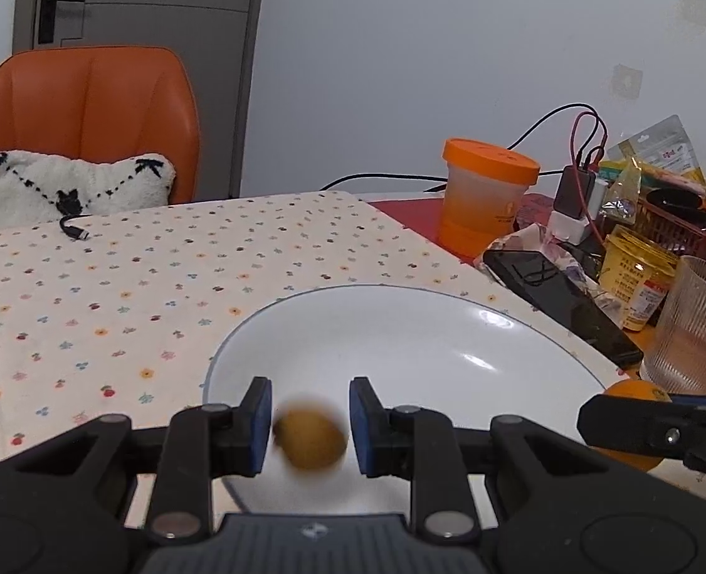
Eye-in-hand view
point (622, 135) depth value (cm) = 69.9
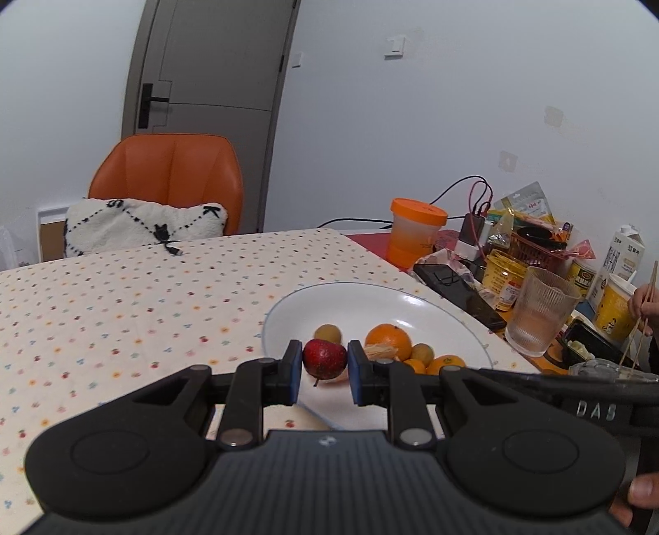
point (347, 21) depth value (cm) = 107.6
